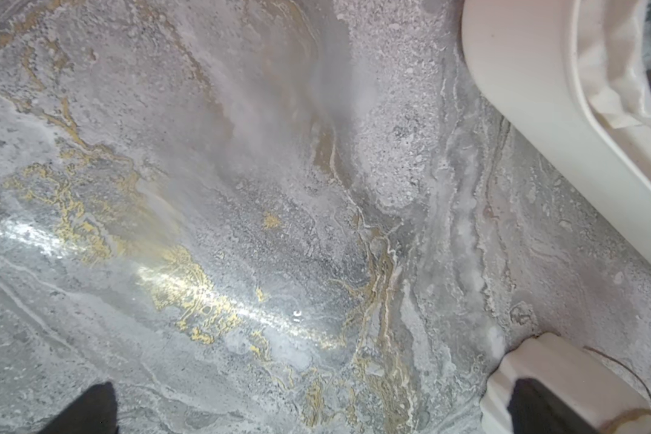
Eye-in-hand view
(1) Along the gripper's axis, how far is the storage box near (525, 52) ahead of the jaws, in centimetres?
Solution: approximately 10.1 centimeters
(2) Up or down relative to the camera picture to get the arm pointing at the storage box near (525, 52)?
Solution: up
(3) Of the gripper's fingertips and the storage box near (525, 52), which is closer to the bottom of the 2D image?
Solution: the gripper's fingertips
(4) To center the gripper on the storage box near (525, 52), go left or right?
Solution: right
